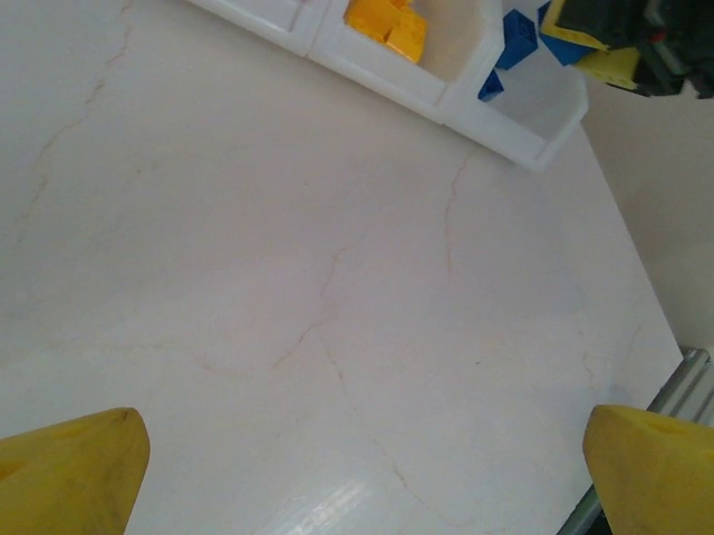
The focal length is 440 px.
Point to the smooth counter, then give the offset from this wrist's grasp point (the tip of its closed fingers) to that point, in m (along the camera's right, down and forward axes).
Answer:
[280, 280], offset (-0.048, -0.027, 0.173)

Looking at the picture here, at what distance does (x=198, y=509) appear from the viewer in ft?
0.695

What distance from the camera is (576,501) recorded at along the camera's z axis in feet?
1.186

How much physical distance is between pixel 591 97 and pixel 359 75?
417 mm

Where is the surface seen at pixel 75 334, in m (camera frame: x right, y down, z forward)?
(-0.132, 0.032, 0.203)

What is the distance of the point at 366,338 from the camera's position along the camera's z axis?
28.9cm

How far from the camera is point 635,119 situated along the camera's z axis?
1.786 feet

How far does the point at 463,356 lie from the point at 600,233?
0.891ft

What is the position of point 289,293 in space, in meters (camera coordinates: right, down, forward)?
(-0.041, 0.016, 0.267)

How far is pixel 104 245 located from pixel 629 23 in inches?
12.88

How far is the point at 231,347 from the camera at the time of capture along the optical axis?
24.1 cm

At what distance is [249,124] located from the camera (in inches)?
11.05

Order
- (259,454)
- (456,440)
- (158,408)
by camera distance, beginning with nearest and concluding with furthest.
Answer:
(158,408)
(259,454)
(456,440)

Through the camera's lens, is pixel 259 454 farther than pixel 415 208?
No

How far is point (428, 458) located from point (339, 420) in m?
0.074

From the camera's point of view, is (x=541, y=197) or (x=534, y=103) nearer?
(x=534, y=103)

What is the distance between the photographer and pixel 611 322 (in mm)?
458

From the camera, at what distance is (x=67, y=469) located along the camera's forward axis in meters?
0.072
